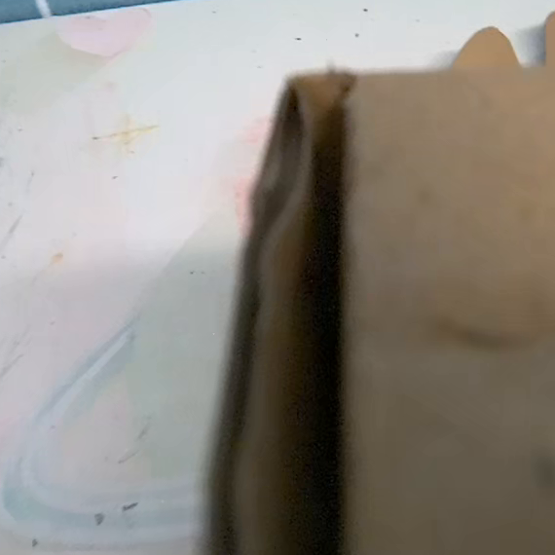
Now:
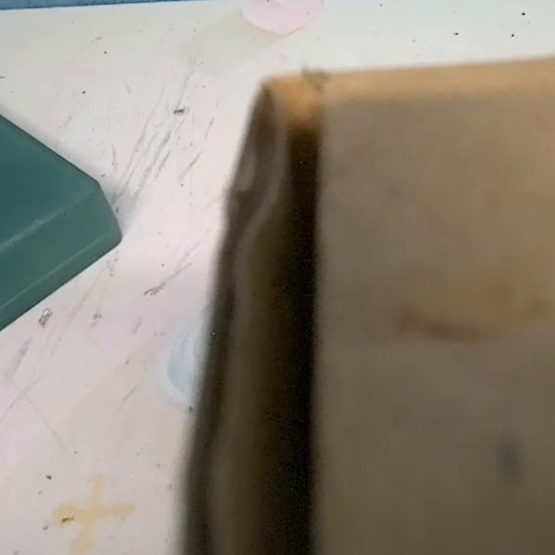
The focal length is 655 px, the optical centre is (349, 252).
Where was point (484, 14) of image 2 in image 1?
[327, 13]
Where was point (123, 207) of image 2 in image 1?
out of view
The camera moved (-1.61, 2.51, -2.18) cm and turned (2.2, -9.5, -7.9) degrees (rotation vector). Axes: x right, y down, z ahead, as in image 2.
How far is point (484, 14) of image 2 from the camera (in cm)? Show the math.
In image 1: (327, 13)
Lens distortion: small, but non-square pixels can throw off triangulation
Depth ~ 39.6 cm
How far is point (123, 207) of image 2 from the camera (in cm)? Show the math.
In image 1: out of view, so can't triangulate
Depth ~ 30.0 cm
